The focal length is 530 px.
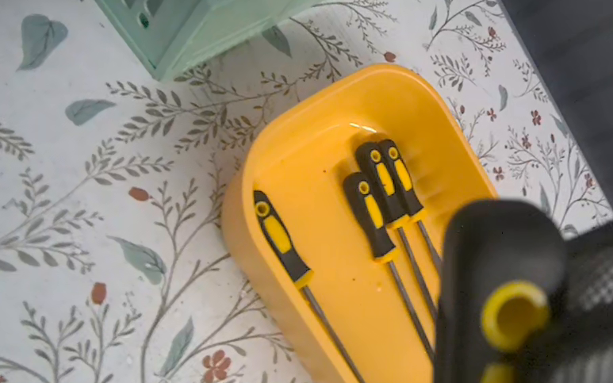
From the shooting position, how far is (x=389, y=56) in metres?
0.426

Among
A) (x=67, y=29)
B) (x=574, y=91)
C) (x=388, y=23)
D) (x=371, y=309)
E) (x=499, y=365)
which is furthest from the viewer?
(x=574, y=91)

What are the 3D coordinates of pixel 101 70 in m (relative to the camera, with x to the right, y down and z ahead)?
(-0.103, -0.062, 0.326)

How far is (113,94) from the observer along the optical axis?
1.070 feet

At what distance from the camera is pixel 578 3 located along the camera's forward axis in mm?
501

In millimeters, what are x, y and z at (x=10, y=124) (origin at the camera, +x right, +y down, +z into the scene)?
(-132, -31, 303)

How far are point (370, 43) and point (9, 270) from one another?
0.260m

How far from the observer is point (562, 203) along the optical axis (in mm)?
487

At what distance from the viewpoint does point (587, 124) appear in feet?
1.832

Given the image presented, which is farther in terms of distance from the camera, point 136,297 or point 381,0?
point 381,0

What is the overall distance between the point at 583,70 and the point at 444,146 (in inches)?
11.13

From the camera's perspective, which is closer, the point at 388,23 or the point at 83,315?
the point at 83,315

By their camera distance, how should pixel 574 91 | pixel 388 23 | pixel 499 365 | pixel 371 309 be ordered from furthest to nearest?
pixel 574 91 → pixel 388 23 → pixel 371 309 → pixel 499 365

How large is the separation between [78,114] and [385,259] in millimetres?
191

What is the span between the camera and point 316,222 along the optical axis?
35.9cm

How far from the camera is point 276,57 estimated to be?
0.377m

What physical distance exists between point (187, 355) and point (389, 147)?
17.6cm

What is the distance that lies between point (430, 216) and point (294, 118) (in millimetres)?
146

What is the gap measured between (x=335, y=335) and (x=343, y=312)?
0.56 inches

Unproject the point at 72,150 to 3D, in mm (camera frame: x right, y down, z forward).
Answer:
(-110, -21, 312)

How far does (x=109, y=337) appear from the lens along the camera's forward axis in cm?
30.0

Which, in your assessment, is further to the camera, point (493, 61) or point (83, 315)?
point (493, 61)

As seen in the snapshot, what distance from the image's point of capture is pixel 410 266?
382mm
